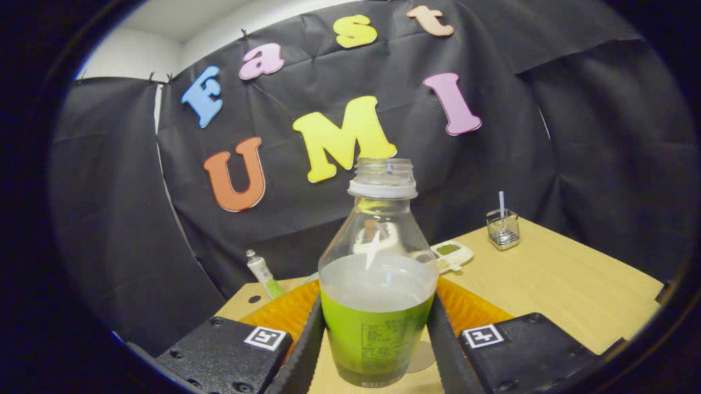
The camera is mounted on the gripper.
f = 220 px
the orange ribbed mat located at column 280, row 311 camera depth = 0.097 m
depth diff pixel column 194, row 180 - pixel column 361, row 271 = 0.709 m
depth to the green panel located at column 451, row 253 = 0.584 m
estimated depth of the small tube located at column 262, row 273 = 0.597 m
which farther pixel column 243, row 71 or pixel column 509, row 84 = pixel column 243, row 71
camera depth of pixel column 396, row 102 = 0.732 m
